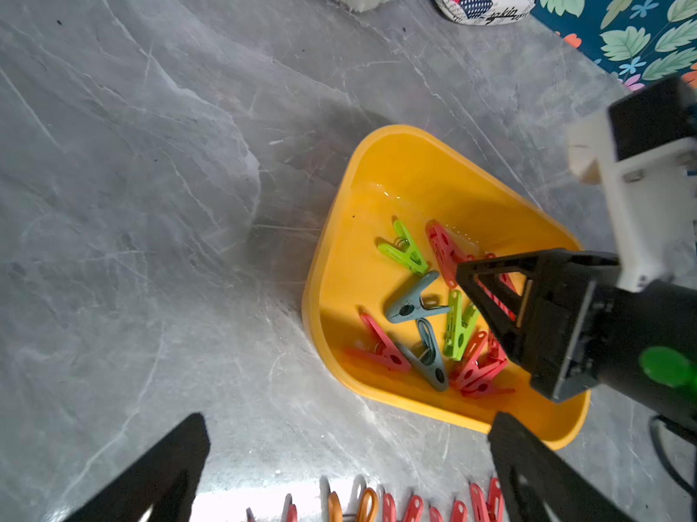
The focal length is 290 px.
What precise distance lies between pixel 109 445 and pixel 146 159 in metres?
0.160

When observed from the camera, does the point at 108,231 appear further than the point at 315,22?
No

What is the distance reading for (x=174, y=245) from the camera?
0.191 metres

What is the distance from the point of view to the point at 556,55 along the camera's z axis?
409mm

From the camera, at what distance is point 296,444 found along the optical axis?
20.1 cm

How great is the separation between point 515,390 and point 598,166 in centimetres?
19.3

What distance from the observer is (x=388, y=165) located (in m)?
0.222

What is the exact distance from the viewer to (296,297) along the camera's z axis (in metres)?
0.216

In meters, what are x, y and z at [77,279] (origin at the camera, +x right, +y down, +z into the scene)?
(-0.154, 0.010, 0.170)

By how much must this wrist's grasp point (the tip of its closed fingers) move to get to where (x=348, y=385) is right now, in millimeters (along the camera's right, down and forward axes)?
(-2, 10, 56)

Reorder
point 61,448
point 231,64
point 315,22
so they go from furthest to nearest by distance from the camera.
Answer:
point 315,22 → point 231,64 → point 61,448

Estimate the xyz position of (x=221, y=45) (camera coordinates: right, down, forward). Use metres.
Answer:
(-0.095, -0.151, 0.222)

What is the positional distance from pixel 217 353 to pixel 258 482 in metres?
0.082

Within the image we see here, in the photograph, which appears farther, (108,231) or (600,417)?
(600,417)

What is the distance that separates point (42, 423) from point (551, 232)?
0.352 meters

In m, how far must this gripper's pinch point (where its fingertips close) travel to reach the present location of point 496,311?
0.120

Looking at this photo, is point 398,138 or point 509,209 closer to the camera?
point 398,138

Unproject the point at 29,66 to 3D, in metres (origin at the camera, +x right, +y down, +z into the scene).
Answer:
(-0.187, -0.107, 0.176)

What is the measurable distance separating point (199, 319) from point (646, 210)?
0.243 meters

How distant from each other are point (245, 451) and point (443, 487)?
6.52 inches

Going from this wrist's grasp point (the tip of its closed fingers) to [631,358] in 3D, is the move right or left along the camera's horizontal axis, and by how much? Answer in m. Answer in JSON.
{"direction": "right", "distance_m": 0.113}

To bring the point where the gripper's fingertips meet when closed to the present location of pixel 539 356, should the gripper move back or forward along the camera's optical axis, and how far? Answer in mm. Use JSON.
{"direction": "forward", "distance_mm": 45}

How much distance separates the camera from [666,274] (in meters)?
0.126

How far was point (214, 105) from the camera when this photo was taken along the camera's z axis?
0.701 feet

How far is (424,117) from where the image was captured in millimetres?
293

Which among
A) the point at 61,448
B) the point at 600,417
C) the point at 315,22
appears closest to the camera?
the point at 61,448

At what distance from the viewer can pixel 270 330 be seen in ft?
0.676
